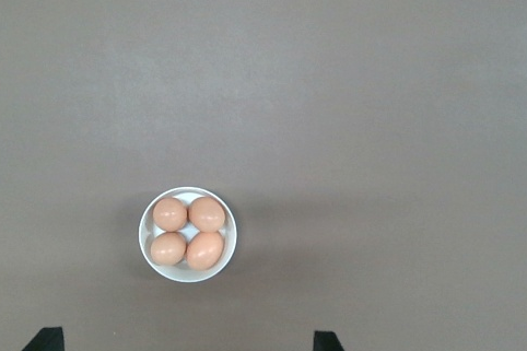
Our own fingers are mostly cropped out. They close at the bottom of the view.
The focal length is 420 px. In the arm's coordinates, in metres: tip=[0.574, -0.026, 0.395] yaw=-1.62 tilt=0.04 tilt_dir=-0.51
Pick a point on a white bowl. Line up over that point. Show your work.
White bowl: pixel (182, 273)
Going straight down, the gripper lands at: (204, 209)
Error right in the image ≈ -0.029 m
Error up in the image ≈ -0.081 m
Image right, in the arm's axes = (cos(yaw), sin(yaw)) = (cos(-1.62), sin(-1.62)) = (-0.049, -0.999)
Image up, in the arm's axes = (-sin(yaw), cos(yaw)) = (0.999, -0.049)
Move = error right × image right + error up × image up = -0.029 × (-0.049, -0.999) + (-0.081) × (0.999, -0.049) = (-0.079, 0.033) m
Goal = tip + move = (0.574, -0.026) + (-0.079, 0.033) = (0.495, 0.007) m
Length of the move = √((-0.079)² + 0.033²) = 0.086 m
Lined up before the move (within 0.02 m)? 0.086 ≥ 0.02, so no
